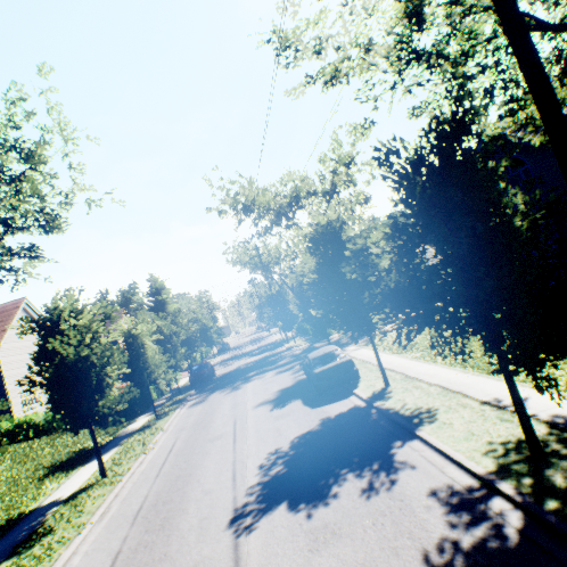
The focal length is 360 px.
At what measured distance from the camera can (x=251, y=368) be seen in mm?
31315

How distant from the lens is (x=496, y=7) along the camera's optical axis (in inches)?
185

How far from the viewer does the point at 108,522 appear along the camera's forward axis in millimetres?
9413

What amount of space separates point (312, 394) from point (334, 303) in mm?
4954

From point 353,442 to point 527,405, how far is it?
4170 mm

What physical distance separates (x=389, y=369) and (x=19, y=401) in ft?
98.8

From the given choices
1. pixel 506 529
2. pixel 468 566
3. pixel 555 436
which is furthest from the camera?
pixel 555 436

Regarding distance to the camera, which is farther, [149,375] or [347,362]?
[149,375]

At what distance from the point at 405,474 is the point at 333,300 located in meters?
7.28

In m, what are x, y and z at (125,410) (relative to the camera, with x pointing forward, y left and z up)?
(24.76, 11.16, -8.98)

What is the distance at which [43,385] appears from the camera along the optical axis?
12.8m

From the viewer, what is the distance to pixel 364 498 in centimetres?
724

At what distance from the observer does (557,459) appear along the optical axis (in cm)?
663

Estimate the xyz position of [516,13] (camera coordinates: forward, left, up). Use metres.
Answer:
(4.61, -2.74, 3.21)

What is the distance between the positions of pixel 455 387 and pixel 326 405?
4.62 meters

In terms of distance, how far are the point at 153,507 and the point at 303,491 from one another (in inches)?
174

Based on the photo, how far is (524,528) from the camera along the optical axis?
5439 millimetres

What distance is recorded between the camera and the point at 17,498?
523 inches

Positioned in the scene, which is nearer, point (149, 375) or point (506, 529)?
point (506, 529)

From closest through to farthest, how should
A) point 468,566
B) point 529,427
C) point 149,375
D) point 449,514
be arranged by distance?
point 468,566
point 449,514
point 529,427
point 149,375

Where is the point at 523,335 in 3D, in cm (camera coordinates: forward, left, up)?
(600, -369, -81)

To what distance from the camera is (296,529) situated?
6.80 m

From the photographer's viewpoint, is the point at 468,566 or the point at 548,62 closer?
the point at 468,566
